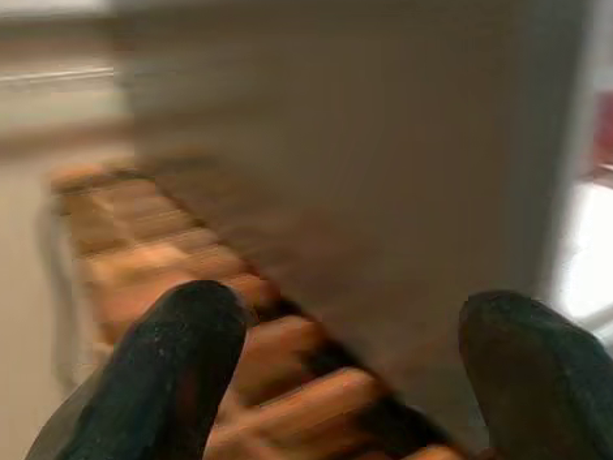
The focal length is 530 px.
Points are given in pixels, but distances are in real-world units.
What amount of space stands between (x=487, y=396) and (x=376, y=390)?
124 millimetres

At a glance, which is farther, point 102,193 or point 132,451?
point 102,193

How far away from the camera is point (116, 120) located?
0.466 meters

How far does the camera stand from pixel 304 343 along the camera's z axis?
0.802 ft

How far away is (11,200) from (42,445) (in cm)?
44.7

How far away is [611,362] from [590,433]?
0.013 meters

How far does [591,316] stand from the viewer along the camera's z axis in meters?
0.173

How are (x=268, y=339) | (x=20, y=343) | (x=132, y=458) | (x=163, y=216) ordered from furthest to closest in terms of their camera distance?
(x=20, y=343), (x=163, y=216), (x=268, y=339), (x=132, y=458)

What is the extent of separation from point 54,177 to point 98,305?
236 mm

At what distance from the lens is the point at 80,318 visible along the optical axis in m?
0.510

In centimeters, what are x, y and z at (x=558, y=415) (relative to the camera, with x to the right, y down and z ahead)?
(3.2, 2.3, 6.5)

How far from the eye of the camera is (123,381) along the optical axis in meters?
0.063

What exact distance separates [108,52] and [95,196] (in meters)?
0.134

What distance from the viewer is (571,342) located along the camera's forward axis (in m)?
0.072

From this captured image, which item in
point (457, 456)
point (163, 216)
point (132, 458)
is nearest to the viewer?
point (132, 458)

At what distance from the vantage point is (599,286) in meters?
0.188

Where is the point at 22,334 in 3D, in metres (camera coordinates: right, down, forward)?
(-0.268, 0.099, 0.492)

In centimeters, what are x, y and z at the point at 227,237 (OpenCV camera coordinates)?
(-4.6, 0.5, 30.6)

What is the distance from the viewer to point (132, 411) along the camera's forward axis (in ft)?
0.195

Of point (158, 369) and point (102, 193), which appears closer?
point (158, 369)

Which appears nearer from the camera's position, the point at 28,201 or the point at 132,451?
the point at 132,451

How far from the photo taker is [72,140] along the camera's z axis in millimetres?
453
